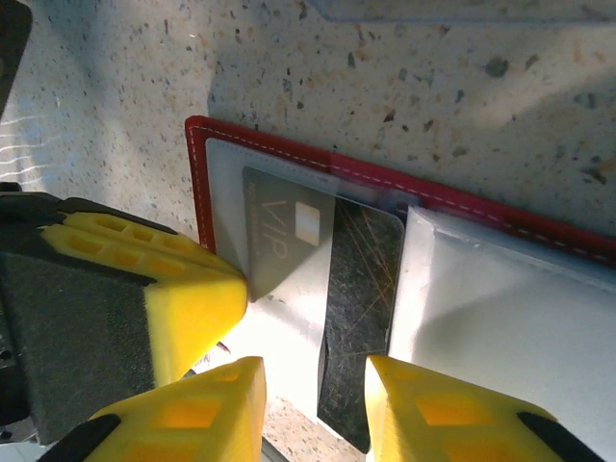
**Work out which of the card near [362, 289] and the point at [535, 193] is closer to the camera.
(A) the card near [362, 289]
(B) the point at [535, 193]**
(B) the point at [535, 193]

**Estimate how far from the lens the point at [507, 143] is.
(A) 6.9 centimeters
(B) 13.6 centimeters**
(A) 6.9 centimeters

**If you stretched a string from the card near [362, 289] straight to the point at [207, 207], how long would it be?
(A) 10.6 centimeters
(B) 6.8 centimeters**
(B) 6.8 centimeters

